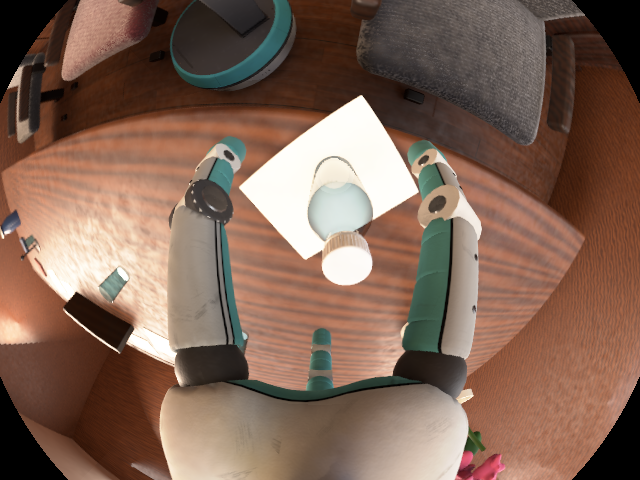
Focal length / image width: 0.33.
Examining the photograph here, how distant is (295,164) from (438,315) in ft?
0.981

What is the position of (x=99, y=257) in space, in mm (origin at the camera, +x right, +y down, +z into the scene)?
(-770, 61, 438)

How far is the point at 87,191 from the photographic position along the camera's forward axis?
0.312 meters

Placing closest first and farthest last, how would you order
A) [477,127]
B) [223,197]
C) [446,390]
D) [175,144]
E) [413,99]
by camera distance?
[446,390] → [223,197] → [175,144] → [413,99] → [477,127]

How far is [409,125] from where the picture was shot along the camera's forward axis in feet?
3.020

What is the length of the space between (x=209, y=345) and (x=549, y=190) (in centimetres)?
226.8

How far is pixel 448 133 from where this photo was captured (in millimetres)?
916

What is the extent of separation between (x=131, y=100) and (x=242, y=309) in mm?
1566

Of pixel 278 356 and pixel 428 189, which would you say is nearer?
pixel 428 189

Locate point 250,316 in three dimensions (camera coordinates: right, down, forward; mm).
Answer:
(-184, 202, 508)

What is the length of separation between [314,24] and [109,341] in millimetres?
1802

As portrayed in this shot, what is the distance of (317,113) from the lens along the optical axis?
270 mm

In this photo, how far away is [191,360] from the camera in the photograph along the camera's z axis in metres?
0.033

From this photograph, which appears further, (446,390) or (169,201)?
(169,201)

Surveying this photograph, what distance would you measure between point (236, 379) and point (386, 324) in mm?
552

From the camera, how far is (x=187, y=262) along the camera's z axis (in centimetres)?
4.5

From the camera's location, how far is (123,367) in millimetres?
2447

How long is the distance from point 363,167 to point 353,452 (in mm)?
321

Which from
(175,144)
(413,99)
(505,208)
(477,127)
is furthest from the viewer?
(477,127)

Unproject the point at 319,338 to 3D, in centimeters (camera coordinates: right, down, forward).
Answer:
(0.0, 8.9, 17.5)

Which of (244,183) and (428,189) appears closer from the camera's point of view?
(428,189)

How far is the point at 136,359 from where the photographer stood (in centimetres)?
275.4

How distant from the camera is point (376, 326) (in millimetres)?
517
